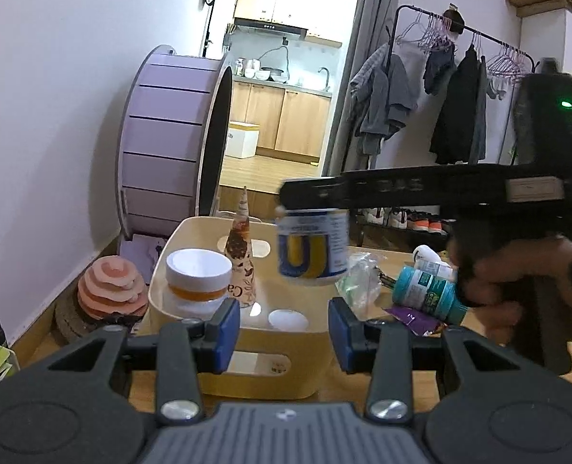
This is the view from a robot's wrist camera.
Q1. Straight-line distance, the green packet near (358, 278) to the teal bottle near (427, 291)?
1) 2.9cm 2) 5.2cm 3) 16.5cm 4) 9.2cm
A1. 4

Q2. does the camera sit more than 200cm from the pink scratcher near (112, 289)
1) No 2) Yes
A2. 1

Q3. I wonder if the teal bottle near (427, 291) is further away from the camera than the spot at (493, 210).
1) No 2) Yes
A3. 2

Q4. Roughly how far is the purple wrapper near (412, 317) from the purple wheel near (174, 150) in the actual scene?
1) 43.0cm 2) 87.8cm
A4. 2

Q5. Where along the depth axis is the purple wrapper near (412, 317), counting from the camera?
1) 36.4cm 2) 19.0cm
A5. 1

Q6. Any idea how far the spot at (204, 297) is from the patterned paper cone near (243, 255)?
1) 7.9cm 2) 12.8cm
A6. 2

Q7. For the log: distance between the spot at (571, 283) and the pink scratcher near (112, 289)?
1) 426.4cm 2) 211.4cm 3) 104.8cm
A7. 3

